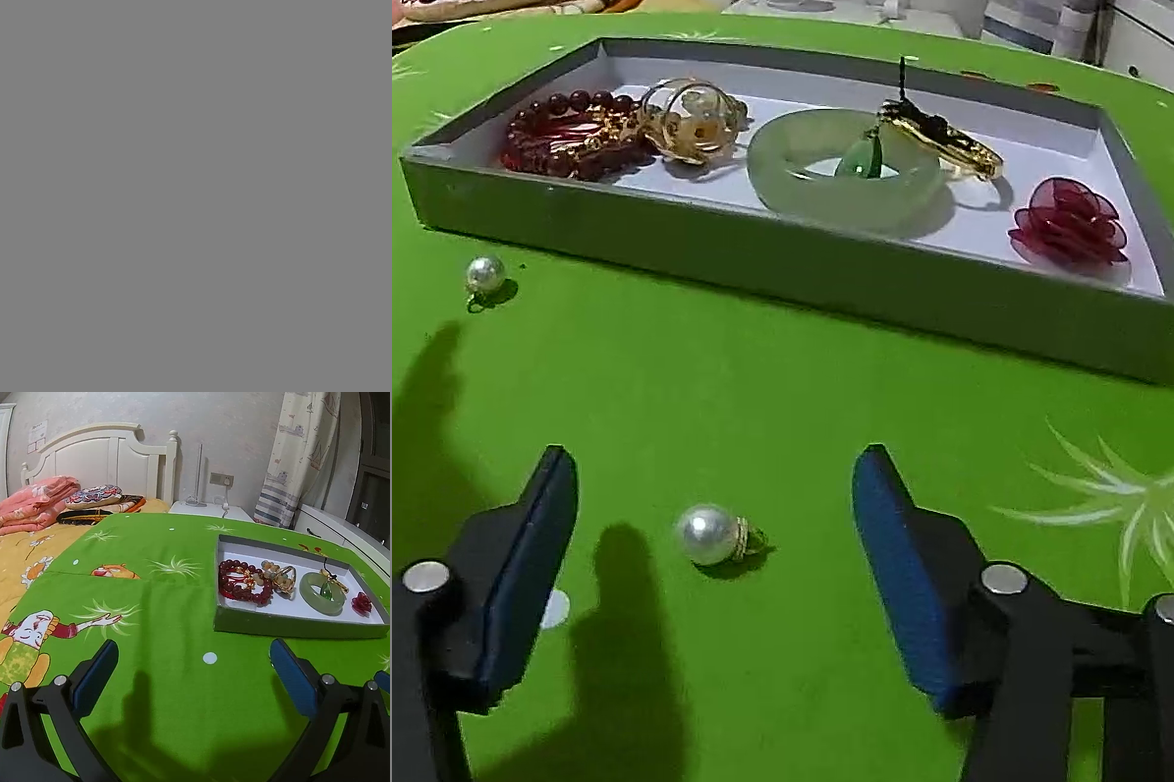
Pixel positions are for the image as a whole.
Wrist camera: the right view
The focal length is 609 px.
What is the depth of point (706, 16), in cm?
49.2
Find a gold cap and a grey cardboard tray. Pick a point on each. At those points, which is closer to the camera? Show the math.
Gold cap: at (711, 536), depth ≈ 12.0 cm
Grey cardboard tray: at (789, 253), depth ≈ 17.8 cm
Comparison: 12.0 < 17.8
Closer: gold cap
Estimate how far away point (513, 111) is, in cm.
27.8
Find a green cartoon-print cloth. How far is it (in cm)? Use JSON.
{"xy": [711, 391], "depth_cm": 16.5}
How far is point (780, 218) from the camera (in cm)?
17.2
